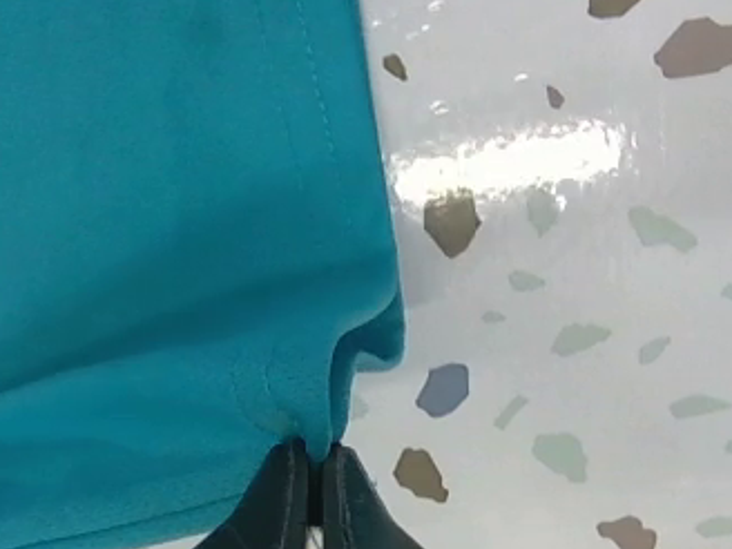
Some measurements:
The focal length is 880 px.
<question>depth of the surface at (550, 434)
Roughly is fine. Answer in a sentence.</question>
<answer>Its depth is about 0.22 m.</answer>
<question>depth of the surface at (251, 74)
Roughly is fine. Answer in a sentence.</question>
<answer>Its depth is about 0.18 m.</answer>
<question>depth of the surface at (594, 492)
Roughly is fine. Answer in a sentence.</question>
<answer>Its depth is about 0.23 m.</answer>
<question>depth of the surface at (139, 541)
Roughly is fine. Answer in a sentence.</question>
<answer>Its depth is about 0.21 m.</answer>
